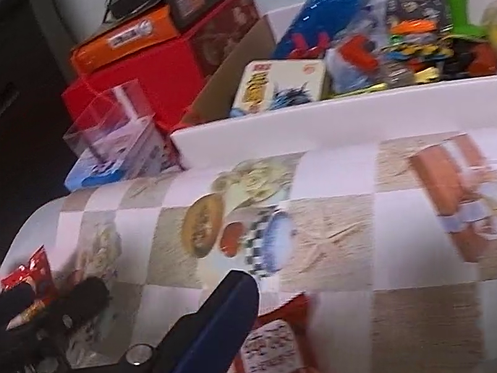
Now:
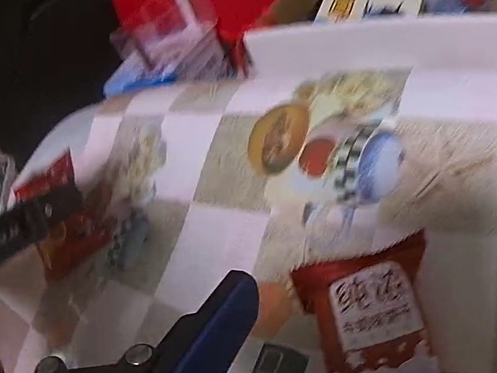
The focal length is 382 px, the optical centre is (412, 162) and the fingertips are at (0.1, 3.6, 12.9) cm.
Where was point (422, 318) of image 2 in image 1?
[304, 359]
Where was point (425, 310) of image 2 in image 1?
[312, 353]
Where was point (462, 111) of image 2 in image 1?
[340, 188]
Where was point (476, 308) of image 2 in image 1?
[353, 349]
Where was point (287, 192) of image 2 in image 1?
[213, 269]
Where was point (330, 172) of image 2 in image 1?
[242, 251]
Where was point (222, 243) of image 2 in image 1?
[170, 314]
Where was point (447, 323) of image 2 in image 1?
[330, 362]
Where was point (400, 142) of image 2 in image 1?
[292, 221]
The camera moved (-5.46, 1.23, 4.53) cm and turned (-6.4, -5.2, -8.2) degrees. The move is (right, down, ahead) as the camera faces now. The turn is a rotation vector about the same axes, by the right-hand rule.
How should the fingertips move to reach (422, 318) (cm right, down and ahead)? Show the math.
In image 1: (304, 359)
Lens distortion: too large to triangulate
Depth by eye ≈ 13.5 cm
Right of the camera ≈ 0.4 cm
Down from the camera ≈ 5.9 cm
Offset = (right, down, depth) − fingertips = (0.4, 5.9, 13.5) − (0.1, 3.6, 12.9) = (0.3, 2.3, 0.6) cm
Between the fingers? no
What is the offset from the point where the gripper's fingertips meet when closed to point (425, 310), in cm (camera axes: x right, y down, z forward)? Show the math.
In image 1: (312, 353)
Lens distortion: too large to triangulate
Depth by eye ≈ 15.9 cm
Right of the camera ≈ 0.6 cm
Down from the camera ≈ 6.5 cm
Offset = (right, down, depth) − fingertips = (0.6, 6.5, 15.9) − (0.1, 3.6, 12.9) = (0.5, 2.9, 3.0) cm
Between the fingers? no
